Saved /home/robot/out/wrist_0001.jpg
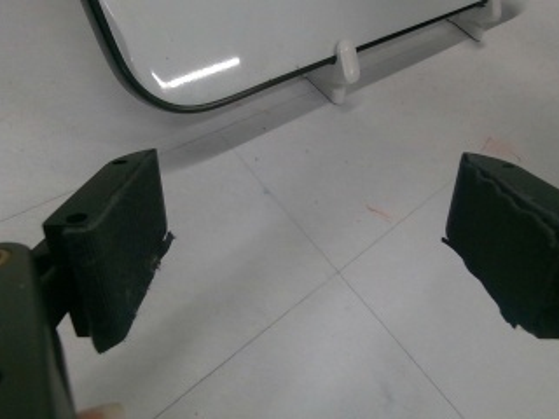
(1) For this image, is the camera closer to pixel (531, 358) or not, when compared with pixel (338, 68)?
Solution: Yes.
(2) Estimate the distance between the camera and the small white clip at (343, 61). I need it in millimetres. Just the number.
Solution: 198
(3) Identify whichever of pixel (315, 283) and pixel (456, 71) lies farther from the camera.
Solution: pixel (456, 71)
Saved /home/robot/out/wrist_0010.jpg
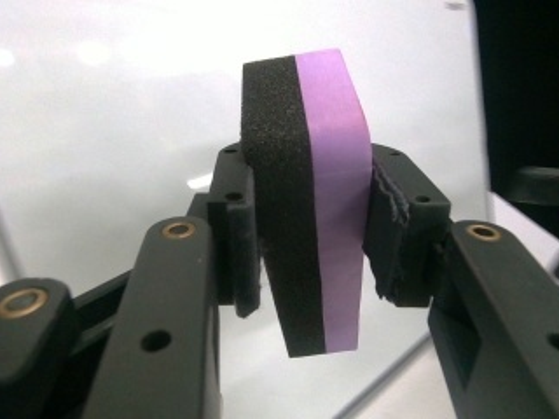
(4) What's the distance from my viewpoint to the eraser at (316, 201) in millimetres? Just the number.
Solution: 104
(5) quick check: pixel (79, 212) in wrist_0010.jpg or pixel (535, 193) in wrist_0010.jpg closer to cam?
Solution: pixel (79, 212) in wrist_0010.jpg
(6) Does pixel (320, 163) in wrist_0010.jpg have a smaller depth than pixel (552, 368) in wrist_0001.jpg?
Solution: Yes.
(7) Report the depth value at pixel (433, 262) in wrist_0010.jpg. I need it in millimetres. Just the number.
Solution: 85
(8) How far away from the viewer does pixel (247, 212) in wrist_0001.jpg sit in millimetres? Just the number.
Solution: 169
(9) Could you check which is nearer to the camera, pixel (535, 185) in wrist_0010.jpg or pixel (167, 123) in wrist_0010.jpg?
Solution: pixel (167, 123) in wrist_0010.jpg
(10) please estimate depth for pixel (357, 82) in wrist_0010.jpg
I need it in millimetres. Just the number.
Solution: 261
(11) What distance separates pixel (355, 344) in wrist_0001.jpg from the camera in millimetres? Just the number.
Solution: 148
